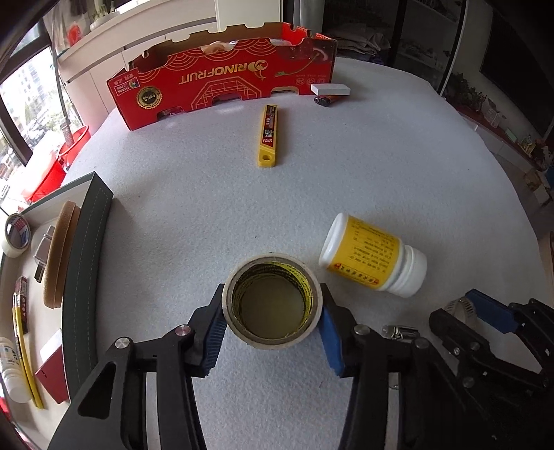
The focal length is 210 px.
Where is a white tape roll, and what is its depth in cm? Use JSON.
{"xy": [272, 299], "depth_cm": 12.1}
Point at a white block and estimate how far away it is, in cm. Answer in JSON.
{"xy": [325, 88], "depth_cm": 21.8}
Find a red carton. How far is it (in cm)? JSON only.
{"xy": [177, 77], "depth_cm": 17.9}
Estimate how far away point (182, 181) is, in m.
0.17
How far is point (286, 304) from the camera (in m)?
0.12
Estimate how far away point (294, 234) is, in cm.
14.4
